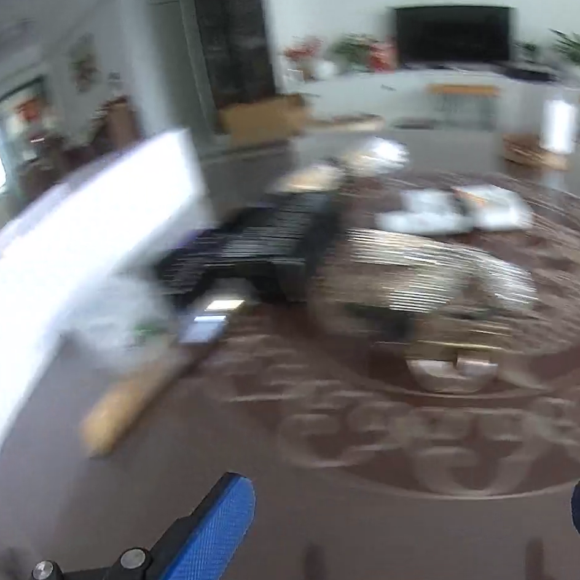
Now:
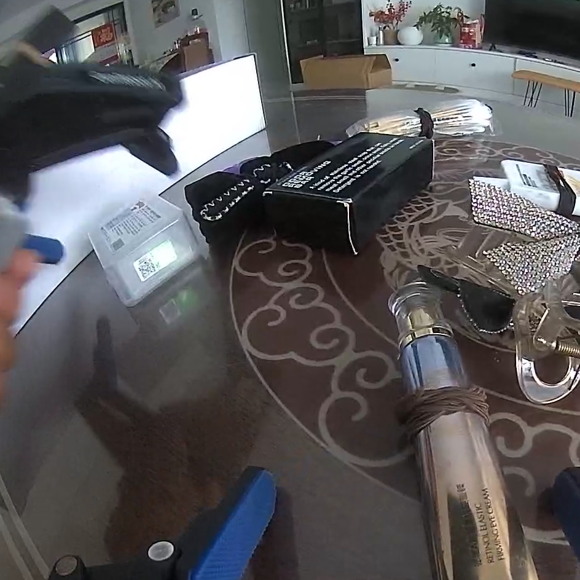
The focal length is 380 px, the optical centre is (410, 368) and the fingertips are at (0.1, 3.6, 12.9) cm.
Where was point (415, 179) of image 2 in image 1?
[332, 228]
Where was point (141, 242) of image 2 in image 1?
[117, 323]
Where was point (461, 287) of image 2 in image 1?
[378, 314]
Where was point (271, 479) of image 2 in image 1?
[249, 485]
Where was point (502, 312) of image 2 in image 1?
[409, 330]
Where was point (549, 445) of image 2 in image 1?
[472, 424]
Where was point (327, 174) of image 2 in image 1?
[259, 238]
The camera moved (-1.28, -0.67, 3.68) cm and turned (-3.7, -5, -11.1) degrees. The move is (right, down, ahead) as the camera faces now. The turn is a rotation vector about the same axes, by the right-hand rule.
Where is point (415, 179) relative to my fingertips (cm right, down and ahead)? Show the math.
Same point in image 1: (332, 228)
Lens distortion: too large to triangulate
Estimated depth ~ 21.8 cm
Right of the camera ~ 0.3 cm
Down from the camera ~ -11.9 cm
Offset = (right, down, depth) - fingertips = (0.3, -11.9, 21.8) - (0.1, 3.6, 12.9) = (0.2, -15.5, 8.9) cm
Between the fingers? no
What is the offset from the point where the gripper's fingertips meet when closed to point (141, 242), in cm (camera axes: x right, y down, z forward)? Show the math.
Same point in image 1: (117, 323)
Lens distortion: too large to triangulate
Estimated depth ~ 16.2 cm
Right of the camera ~ -14.8 cm
Down from the camera ~ -6.9 cm
Offset = (right, down, depth) - fingertips = (-14.8, -6.9, 16.2) - (0.1, 3.6, 12.9) = (-14.9, -10.5, 3.3) cm
Between the fingers? no
